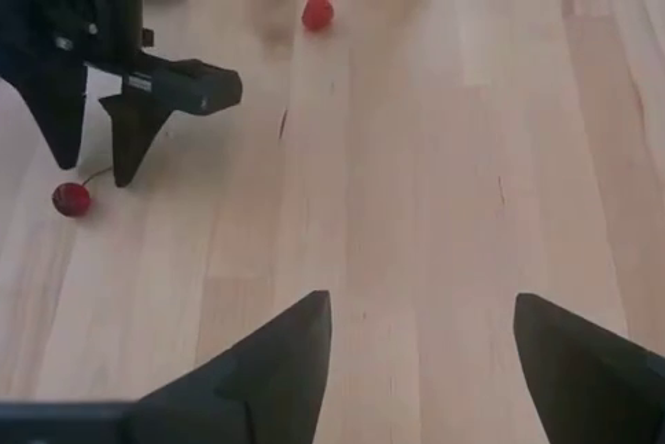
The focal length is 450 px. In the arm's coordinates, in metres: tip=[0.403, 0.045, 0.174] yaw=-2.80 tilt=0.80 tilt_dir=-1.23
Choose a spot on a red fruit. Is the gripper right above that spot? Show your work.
Red fruit: at (73, 200)
Going straight down, the gripper lands at: (399, 401)
Error right in the picture ≈ -0.225 m
Error up in the picture ≈ 0.127 m
Picture right, in the arm's axes = (cos(yaw), sin(yaw)) = (cos(-2.80), sin(-2.80)) = (-0.942, -0.335)
Picture up, in the arm's axes = (-sin(yaw), cos(yaw)) = (0.335, -0.942)
Move = error right × picture right + error up × picture up = -0.225 × (-0.942, -0.335) + 0.127 × (0.335, -0.942) = (0.254, -0.044) m
Target = tip + move = (0.403, 0.045) + (0.254, -0.044) = (0.657, 0.001) m
Distance to move = √(0.254² + (-0.044)²) = 0.258 m
Lined up (within 0.02 m)? 0.258 ≥ 0.02, so no
